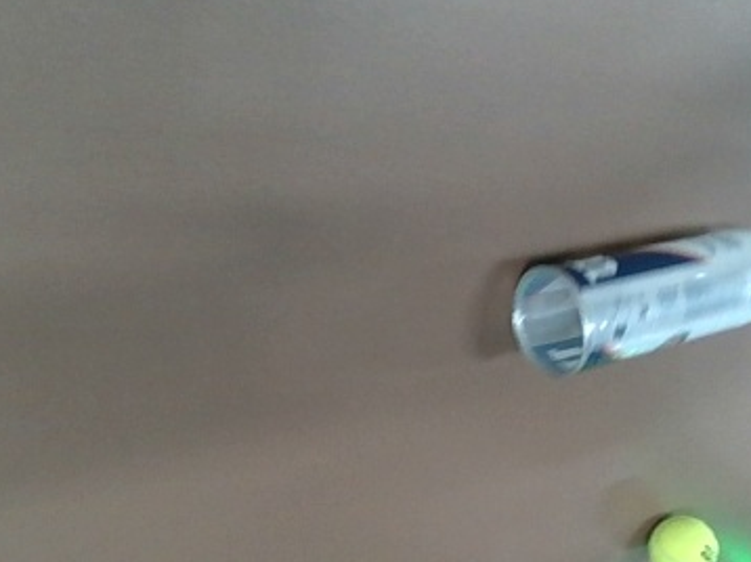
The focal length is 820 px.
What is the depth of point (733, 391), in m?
0.80
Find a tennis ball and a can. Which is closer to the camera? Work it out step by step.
Tennis ball: at (684, 546), depth ≈ 80.7 cm
Can: at (590, 313), depth ≈ 54.8 cm
Depths: 54.8 < 80.7
Closer to the camera: can
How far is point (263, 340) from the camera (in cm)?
48.1
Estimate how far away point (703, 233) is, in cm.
65.5
